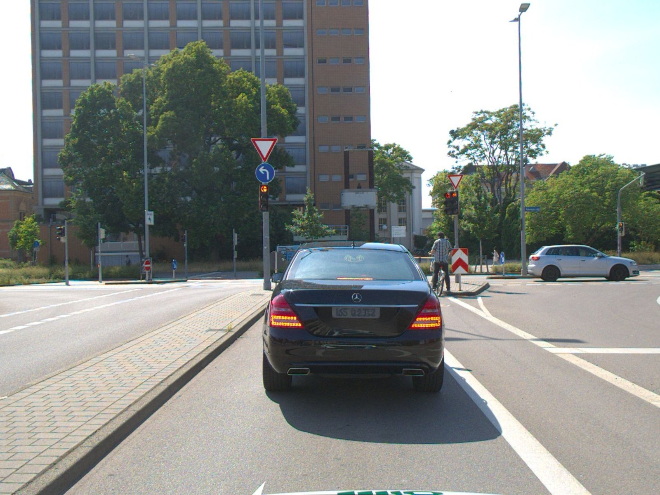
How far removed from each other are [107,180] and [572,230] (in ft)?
125

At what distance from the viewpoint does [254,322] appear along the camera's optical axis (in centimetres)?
1267

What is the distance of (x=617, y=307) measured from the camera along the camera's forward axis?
1611 cm

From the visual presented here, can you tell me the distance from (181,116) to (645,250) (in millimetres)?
41685

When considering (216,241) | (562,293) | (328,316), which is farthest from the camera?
(216,241)

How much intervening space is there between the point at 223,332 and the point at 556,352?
507 cm

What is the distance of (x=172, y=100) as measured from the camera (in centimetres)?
6021

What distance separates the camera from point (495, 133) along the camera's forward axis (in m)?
71.0

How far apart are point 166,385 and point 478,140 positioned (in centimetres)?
7382

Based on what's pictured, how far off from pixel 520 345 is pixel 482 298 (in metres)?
8.71

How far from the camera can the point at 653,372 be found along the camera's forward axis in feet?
26.0

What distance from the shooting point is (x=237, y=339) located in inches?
417

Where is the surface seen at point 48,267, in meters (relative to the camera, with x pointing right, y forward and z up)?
(-27.51, 66.35, -1.92)

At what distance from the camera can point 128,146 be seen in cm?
5704

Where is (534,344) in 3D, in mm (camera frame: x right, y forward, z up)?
(3186, 10292, -1440)

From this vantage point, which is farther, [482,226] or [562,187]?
[562,187]

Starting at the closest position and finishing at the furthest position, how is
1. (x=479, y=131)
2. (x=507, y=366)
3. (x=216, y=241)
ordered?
(x=507, y=366) < (x=216, y=241) < (x=479, y=131)

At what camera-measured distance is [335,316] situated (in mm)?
6005

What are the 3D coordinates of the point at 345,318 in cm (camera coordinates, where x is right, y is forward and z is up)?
(14, 599, -61)

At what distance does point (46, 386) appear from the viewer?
677 centimetres

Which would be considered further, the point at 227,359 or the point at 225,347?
the point at 225,347

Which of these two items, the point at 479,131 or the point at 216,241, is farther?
the point at 479,131

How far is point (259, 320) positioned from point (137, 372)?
5.97 meters
